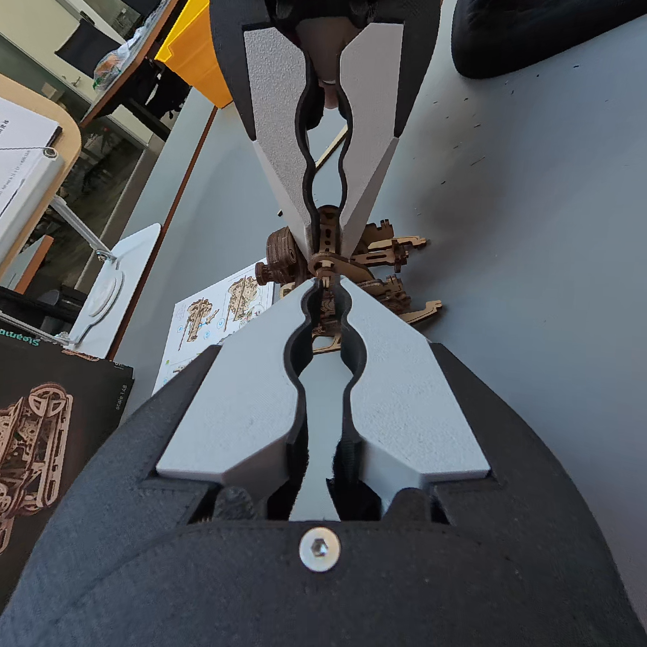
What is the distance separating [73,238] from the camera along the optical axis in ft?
14.63

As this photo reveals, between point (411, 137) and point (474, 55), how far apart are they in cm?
6.1

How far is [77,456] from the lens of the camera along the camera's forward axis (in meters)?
0.30

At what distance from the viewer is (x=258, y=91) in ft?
0.47

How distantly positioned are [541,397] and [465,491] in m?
0.10

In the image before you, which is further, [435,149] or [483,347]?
[435,149]

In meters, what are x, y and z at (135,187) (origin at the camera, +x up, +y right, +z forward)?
(1.553, -2.127, 3.877)

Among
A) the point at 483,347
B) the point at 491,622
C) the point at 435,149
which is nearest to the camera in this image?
the point at 491,622

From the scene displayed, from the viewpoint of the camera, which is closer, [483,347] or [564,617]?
[564,617]

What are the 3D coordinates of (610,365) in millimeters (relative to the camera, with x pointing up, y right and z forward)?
(-15, 108, 128)

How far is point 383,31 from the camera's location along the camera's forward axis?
0.432 ft

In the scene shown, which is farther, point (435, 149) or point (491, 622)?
point (435, 149)

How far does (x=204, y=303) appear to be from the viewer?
326 millimetres

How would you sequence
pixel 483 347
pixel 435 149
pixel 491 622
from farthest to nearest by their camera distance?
pixel 435 149, pixel 483 347, pixel 491 622

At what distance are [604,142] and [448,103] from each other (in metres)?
0.11

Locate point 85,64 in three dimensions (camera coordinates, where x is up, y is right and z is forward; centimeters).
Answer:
(185.6, -169.5, 241.8)

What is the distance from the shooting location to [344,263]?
157mm

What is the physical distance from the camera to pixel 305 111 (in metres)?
0.15

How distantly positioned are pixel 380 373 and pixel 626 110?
190 mm

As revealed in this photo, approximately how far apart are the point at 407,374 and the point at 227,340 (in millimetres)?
51

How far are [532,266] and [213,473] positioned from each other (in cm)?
16.0

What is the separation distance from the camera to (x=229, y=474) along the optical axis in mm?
66

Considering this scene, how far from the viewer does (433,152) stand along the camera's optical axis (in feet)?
0.74
